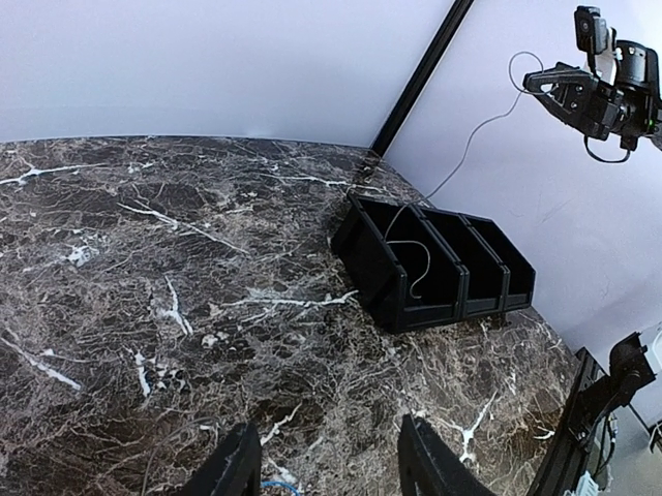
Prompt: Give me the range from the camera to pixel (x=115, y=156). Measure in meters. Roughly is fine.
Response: 0.43

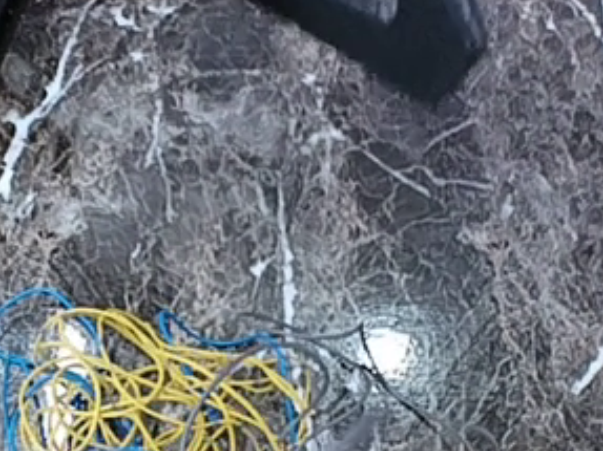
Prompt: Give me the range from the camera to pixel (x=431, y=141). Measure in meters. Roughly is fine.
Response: 0.38

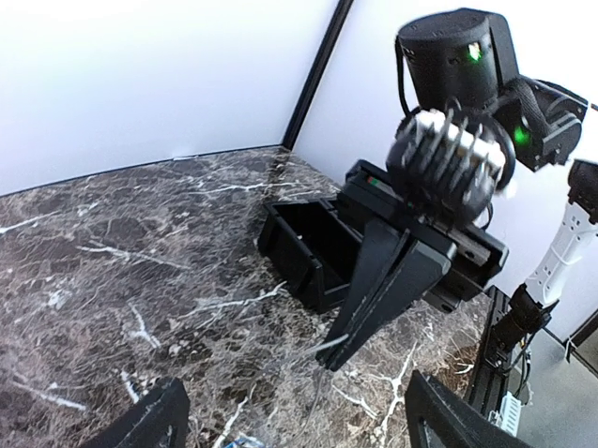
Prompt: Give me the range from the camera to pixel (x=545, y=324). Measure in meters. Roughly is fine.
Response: 0.44

